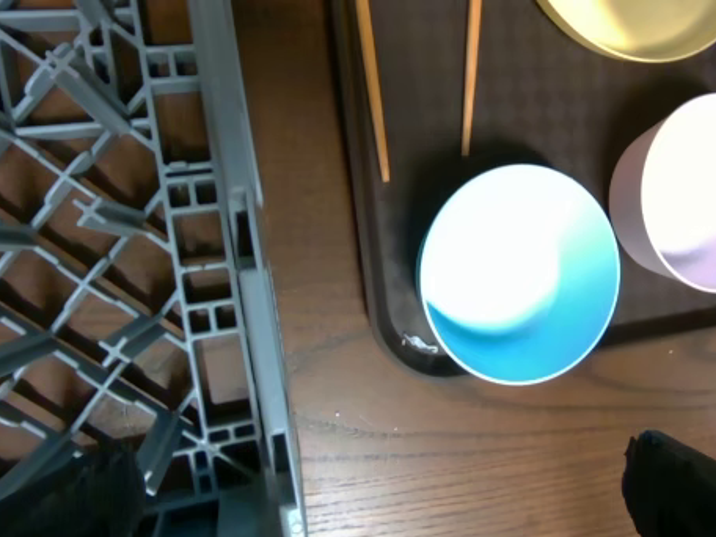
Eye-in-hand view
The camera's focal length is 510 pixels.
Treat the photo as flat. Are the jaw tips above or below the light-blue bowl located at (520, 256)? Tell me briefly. In the photo, the jaw tips are below the light-blue bowl located at (520, 256).
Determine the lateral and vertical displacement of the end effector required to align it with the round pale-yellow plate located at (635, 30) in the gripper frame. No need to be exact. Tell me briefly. Translate 171 mm right and 75 mm up.
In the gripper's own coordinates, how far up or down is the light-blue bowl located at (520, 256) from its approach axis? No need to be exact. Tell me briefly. You'd move 54 mm down.
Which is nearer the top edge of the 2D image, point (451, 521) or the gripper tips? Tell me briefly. The gripper tips are closer to the top edge than point (451, 521).
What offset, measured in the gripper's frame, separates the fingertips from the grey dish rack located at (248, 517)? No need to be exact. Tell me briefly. Go 61 mm left, 141 mm down and 102 mm forward.
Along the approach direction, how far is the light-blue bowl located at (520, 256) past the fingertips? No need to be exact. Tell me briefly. Approximately 224 mm.
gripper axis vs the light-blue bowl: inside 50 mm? no
